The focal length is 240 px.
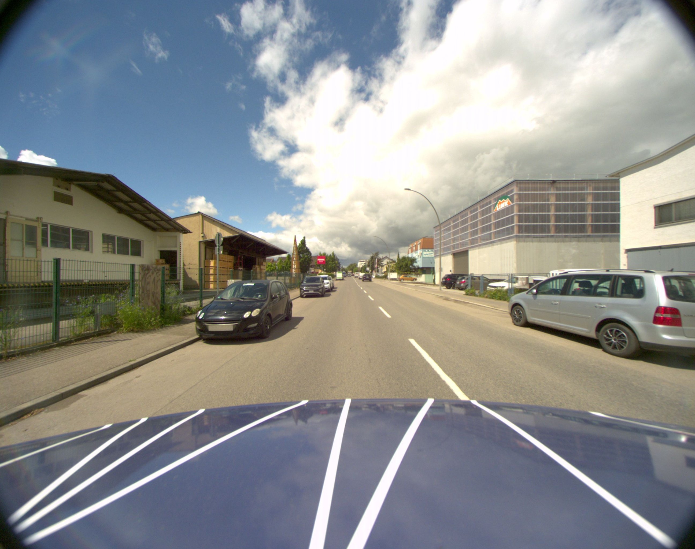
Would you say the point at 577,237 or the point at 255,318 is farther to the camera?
the point at 577,237

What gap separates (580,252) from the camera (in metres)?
27.8

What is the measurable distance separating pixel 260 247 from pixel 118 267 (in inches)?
660

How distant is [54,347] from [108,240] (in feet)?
61.9

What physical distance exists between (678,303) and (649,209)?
66.9 feet

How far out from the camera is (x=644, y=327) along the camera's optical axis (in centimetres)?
413

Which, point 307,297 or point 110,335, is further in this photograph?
point 307,297

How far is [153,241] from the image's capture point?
61.8 ft

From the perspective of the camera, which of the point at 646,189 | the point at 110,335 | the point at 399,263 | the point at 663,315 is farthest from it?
the point at 399,263

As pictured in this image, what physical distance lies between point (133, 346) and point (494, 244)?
119 feet

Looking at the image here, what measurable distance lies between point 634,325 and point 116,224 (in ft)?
77.5

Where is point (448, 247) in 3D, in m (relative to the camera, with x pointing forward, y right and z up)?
(46.64, 19.03, 5.69)

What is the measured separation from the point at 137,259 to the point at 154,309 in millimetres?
14041

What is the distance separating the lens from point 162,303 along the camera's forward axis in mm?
7663

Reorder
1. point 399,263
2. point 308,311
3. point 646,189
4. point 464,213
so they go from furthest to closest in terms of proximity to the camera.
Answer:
point 399,263 > point 464,213 > point 646,189 > point 308,311

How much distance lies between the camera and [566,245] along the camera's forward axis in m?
27.8

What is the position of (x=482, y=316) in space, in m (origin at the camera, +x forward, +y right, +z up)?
(10.11, 5.53, -1.62)

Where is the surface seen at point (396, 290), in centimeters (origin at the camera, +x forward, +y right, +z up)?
(2601, 503, -141)

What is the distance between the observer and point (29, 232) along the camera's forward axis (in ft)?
38.1

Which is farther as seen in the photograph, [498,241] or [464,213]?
[464,213]

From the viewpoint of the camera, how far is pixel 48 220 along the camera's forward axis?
12.3 meters

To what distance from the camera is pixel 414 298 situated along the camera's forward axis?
56.6 ft

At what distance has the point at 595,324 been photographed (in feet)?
16.1
